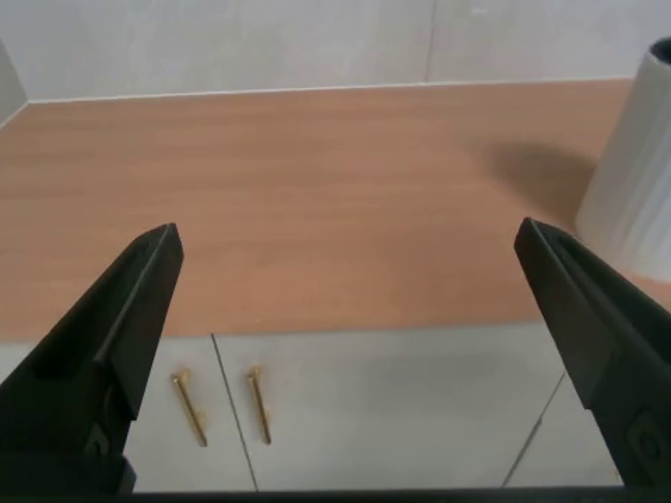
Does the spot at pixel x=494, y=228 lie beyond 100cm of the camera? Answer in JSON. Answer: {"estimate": false}
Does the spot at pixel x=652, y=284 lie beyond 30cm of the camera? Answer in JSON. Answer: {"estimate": true}
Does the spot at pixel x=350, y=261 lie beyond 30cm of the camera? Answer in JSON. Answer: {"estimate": true}
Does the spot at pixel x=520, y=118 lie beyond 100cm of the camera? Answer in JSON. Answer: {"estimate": false}
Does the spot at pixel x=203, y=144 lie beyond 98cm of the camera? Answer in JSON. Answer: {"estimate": false}
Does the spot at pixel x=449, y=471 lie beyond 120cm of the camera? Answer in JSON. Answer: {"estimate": false}
